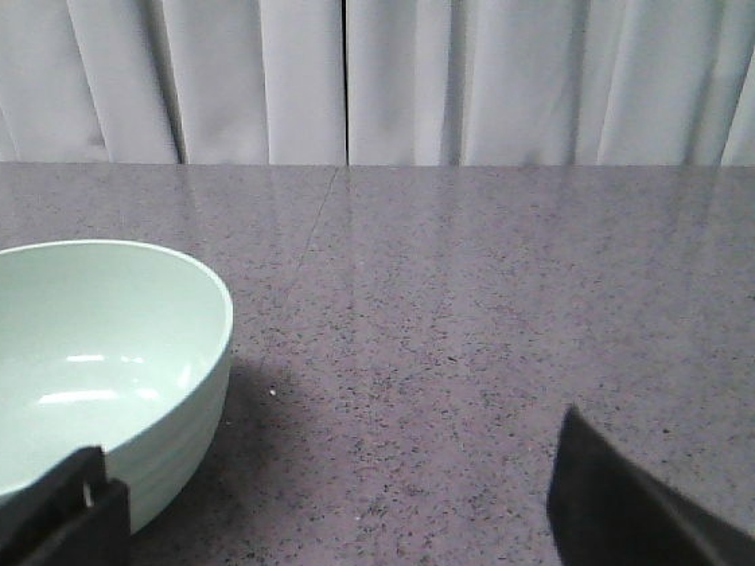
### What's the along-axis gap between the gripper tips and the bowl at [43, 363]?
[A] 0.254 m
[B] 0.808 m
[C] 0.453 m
A

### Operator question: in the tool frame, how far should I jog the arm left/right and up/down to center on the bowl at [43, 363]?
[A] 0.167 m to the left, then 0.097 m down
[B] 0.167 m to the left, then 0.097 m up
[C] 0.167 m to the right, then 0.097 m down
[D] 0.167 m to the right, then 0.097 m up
A

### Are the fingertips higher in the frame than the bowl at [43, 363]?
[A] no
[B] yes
A

